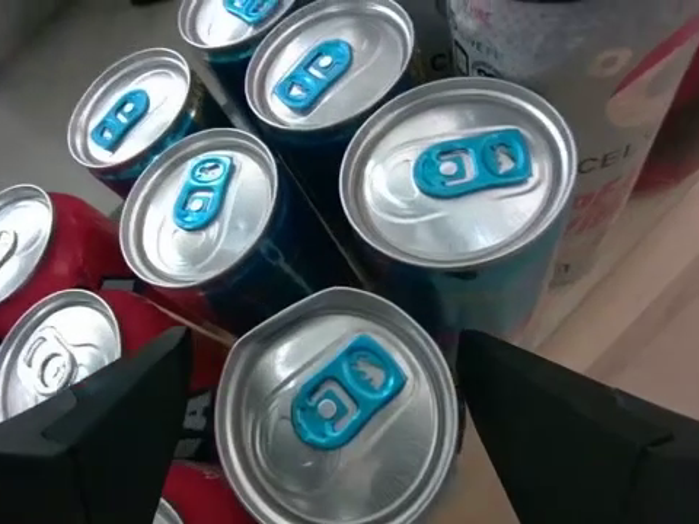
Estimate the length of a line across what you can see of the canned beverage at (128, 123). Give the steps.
True span ≈ 5.0 cm
Endpoints: (75, 160), (196, 77)
Span in the image = √((196 - 75)² + (160 - 77)²) = 147 px
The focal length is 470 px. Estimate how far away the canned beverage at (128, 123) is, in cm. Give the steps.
Distance = focal length × true span / span in the image = 470 × 5.0 / 147 = 16.0 cm
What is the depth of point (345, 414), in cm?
9.4
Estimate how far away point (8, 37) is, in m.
2.554
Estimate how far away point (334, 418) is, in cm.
9.5
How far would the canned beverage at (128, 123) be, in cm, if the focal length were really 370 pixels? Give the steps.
Distance = focal length × true span / span in the image = 370 × 5.0 / 147 = 12.6 cm
